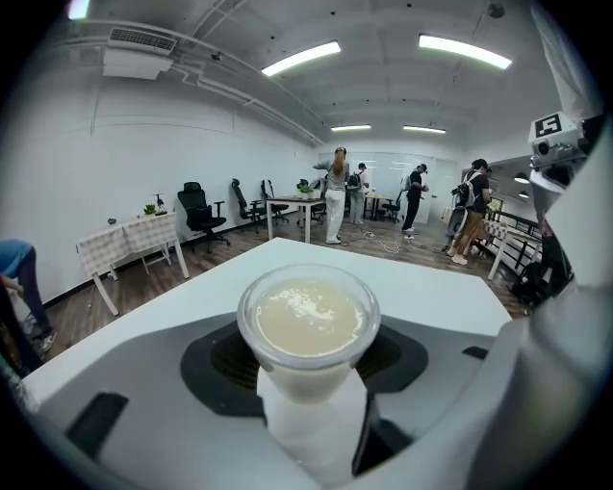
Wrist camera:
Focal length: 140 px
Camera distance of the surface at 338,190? Approx. 215.4 centimeters.
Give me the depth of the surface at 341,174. Approx. 200.7 centimeters.
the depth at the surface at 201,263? Approx. 170.0 centimeters.
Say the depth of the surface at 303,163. Approx. 492.5 centimeters.
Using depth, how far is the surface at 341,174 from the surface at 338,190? Approx. 24.4 centimeters.
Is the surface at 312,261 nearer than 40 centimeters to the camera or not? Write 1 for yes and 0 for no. 1
